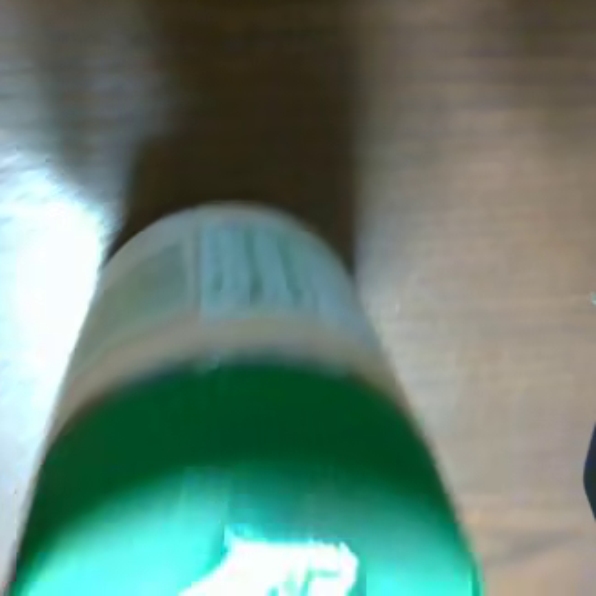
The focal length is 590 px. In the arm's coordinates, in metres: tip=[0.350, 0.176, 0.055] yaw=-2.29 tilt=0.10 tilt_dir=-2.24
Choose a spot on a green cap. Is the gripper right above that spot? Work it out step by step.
Green cap: pixel (245, 432)
Going straight down, the gripper lands at: (249, 299)
Error right in the picture ≈ -0.005 m
Error up in the picture ≈ 0.021 m, after correcting for the viewing angle (in raw pixels, the point is below the landing spot)
Picture right, in the arm's axes = (cos(yaw), sin(yaw)) = (cos(-2.29), sin(-2.29)) = (-0.659, -0.752)
Picture up, in the arm's axes = (-sin(yaw), cos(yaw)) = (0.752, -0.659)
Move = error right × picture right + error up × picture up = -0.005 × (-0.659, -0.752) + 0.021 × (0.752, -0.659) = (0.019, -0.010) m
Goal = tip + move = (0.350, 0.176) + (0.019, -0.010) = (0.369, 0.166) m
Length of the move = √(0.019² + (-0.010)²) = 0.021 m
Lined up (within 0.02 m)? 0.021 ≥ 0.02, so no
